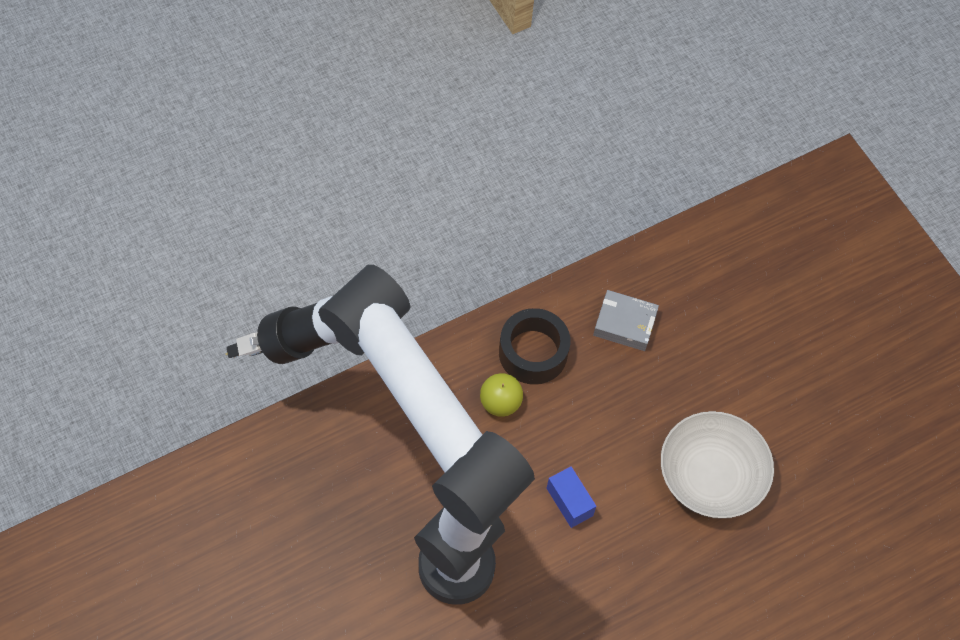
Q: Range to the block at column 571, row 497?
A: 218 centimetres
Q: Is the box at column 625, row 320 more than 100 centimetres from where the picture was taken? Reply YES or NO.
A: YES
Q: Which is further into the scene, pixel column 526, row 316 or pixel column 789, row 77?
A: pixel column 789, row 77
Q: So how far away from us is the bowl at column 717, row 464 in this picture?
A: 225 centimetres
Q: how far is it the block at column 571, row 497 to pixel column 172, row 37
A: 199 centimetres
Q: Find the depth of pixel column 482, row 297.
A: 339 centimetres
Q: distance from camera to pixel column 172, row 37?
A: 368 centimetres
Q: Could you estimate how far pixel column 434, row 299 is from the camera?
A: 338 centimetres
